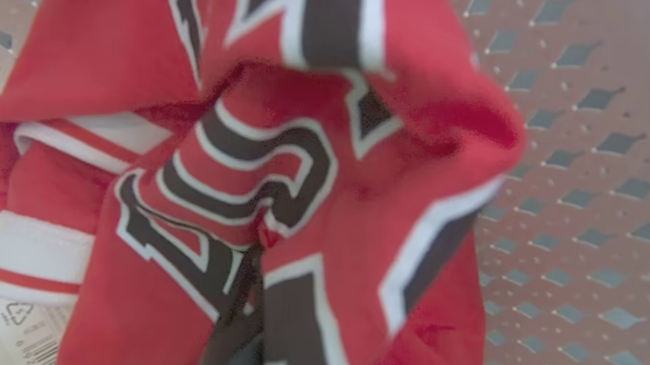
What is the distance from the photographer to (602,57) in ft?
0.365

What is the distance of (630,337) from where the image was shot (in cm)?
12.2

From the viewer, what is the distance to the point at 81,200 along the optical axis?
12.3 centimetres

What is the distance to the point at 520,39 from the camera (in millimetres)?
123

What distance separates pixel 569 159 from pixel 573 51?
0.029m

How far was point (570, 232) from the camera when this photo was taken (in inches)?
5.25

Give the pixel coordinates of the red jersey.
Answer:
[292, 140]

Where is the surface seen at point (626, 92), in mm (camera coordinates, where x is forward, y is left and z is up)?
(111, -71, 21)

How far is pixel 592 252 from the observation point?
0.422ft

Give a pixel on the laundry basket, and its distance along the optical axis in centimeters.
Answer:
(620,183), 11.9 centimeters

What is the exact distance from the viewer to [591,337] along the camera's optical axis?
132mm

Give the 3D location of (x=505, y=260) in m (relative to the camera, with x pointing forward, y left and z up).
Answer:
(0.153, -0.061, -0.027)

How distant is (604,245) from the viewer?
0.125 m

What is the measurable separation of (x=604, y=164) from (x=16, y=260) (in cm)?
16.6
